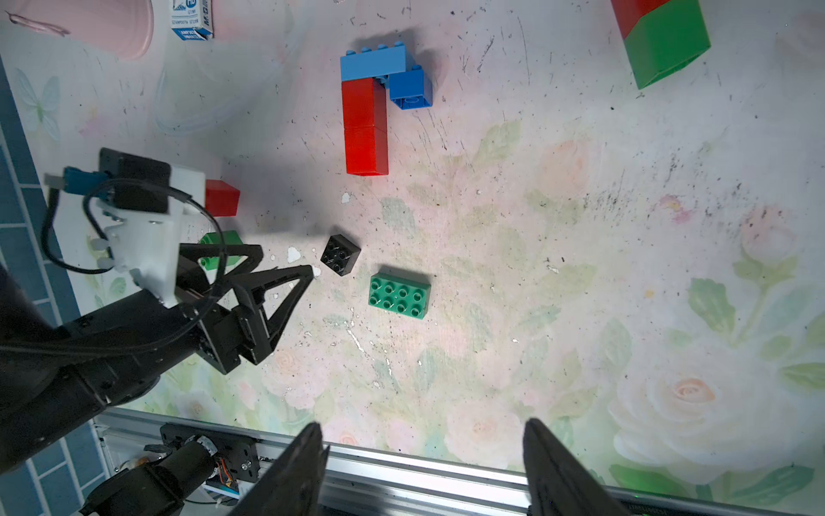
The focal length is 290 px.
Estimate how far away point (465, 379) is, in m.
0.33
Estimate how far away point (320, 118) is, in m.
0.32
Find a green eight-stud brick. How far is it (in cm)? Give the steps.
Position in the image: (398, 296)
Edges: (370, 288), (427, 303)
Size in pixels = √((427 − 370)² + (303 − 288)²) = 59 px
Physical size ≈ 6.4 cm
Depth = focal length × physical size ÷ size in pixels = 290 × 6.4 ÷ 59 = 31.5 cm
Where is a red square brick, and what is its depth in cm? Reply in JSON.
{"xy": [221, 198], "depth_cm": 35.1}
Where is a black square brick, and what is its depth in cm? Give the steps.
Position in the image: (340, 255)
Edges: (326, 245), (354, 264)
Size in pixels = √((354 − 326)² + (264 − 245)²) = 34 px
Physical size ≈ 3.6 cm
Depth = focal length × physical size ÷ size in pixels = 290 × 3.6 ÷ 34 = 30.7 cm
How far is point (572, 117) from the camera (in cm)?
25.2
